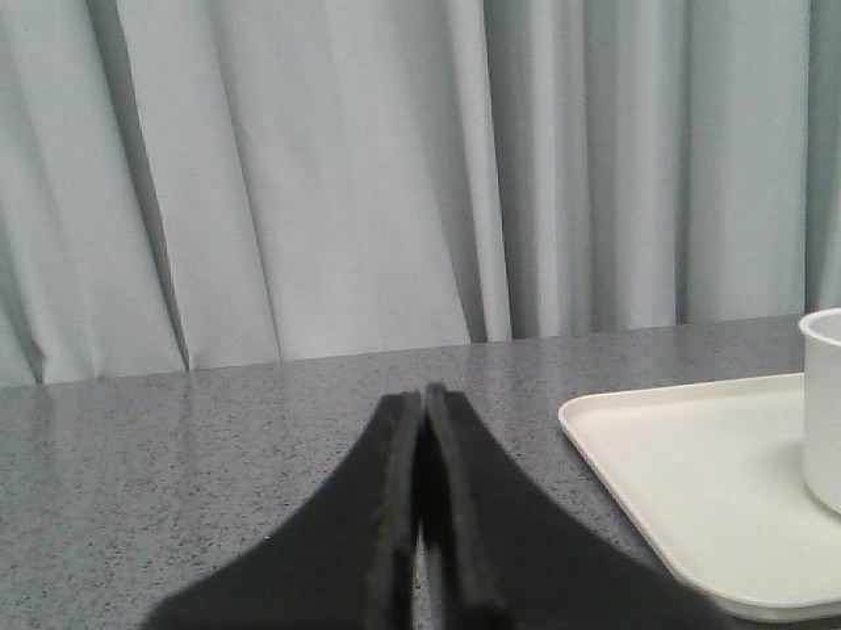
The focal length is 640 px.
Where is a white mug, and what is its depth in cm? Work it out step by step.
Location: (819, 327)
Endpoints: (819, 311), (819, 499)
Size in the image = 499 - 311 = 188 px
True size ~ 9.3 cm
Depth = focal length * true size / size in the image = 640 * 9.3 / 188 = 31.7 cm
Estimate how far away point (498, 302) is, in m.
0.66
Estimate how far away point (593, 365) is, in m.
0.56
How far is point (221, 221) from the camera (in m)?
0.60
